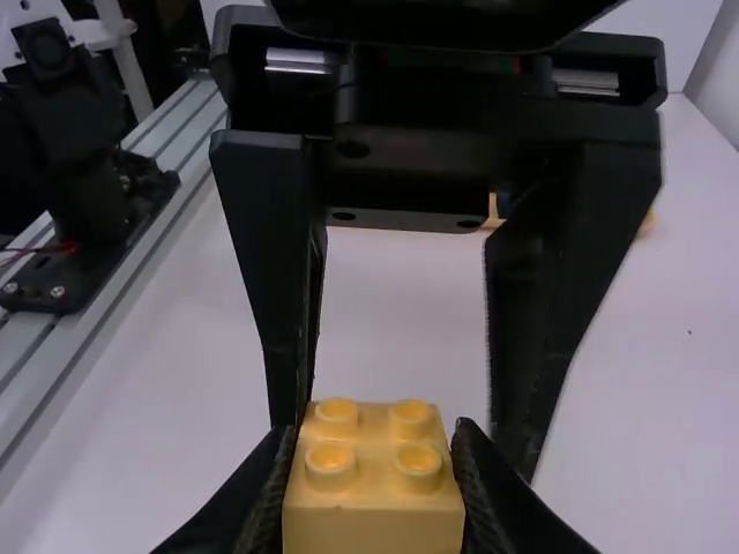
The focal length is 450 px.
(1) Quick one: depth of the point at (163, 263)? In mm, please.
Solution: 447
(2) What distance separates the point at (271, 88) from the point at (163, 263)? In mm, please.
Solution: 390
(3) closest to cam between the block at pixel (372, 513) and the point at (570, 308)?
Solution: block at pixel (372, 513)
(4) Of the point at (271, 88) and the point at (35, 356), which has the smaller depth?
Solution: point at (271, 88)
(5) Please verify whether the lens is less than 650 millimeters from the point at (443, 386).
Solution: yes
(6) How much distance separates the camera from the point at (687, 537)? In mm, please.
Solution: 265
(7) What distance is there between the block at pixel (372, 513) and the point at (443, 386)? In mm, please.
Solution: 276
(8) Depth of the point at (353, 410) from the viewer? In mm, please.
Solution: 97
